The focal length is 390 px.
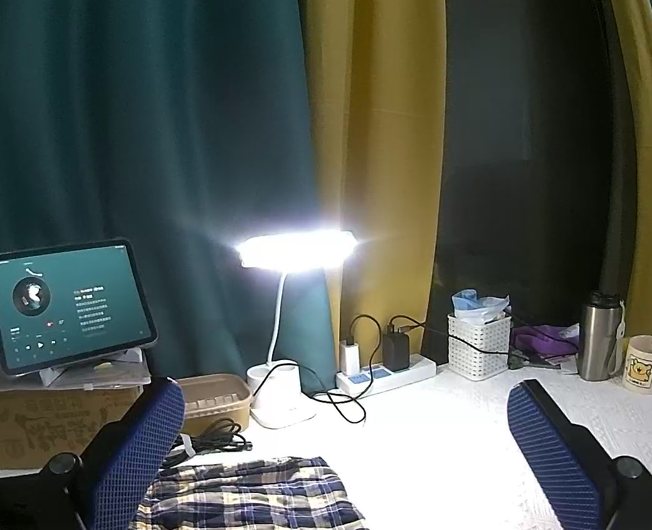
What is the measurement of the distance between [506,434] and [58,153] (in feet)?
2.707

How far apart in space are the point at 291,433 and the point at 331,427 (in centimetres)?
6.3

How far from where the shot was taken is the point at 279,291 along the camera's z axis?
1.894 feet

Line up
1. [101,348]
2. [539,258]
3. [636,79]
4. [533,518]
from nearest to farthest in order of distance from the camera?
1. [533,518]
2. [101,348]
3. [636,79]
4. [539,258]

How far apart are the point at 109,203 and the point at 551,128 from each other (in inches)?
38.80

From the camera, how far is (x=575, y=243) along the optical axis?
874mm

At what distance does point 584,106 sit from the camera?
2.620 ft

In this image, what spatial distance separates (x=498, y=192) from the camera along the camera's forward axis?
81.9 cm

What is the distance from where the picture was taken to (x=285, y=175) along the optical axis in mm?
561

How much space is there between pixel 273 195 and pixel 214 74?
0.225 m

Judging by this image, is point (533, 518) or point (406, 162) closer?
point (533, 518)

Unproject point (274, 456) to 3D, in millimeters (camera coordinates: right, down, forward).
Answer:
(-76, 269, 499)

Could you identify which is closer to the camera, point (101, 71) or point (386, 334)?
point (101, 71)

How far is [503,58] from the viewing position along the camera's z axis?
0.767m

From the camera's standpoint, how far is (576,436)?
0.230 ft

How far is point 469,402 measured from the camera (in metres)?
0.605

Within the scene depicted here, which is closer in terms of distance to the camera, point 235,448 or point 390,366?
point 235,448

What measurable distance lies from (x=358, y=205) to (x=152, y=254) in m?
0.358

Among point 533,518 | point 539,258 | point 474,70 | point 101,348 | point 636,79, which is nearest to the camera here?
point 533,518

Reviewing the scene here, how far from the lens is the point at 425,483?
40.7 centimetres

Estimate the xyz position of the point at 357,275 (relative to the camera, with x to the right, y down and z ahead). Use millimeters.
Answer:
(56, 18, 701)

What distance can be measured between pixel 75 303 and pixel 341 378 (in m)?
0.478

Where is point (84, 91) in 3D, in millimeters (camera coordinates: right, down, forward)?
(-399, -284, 495)
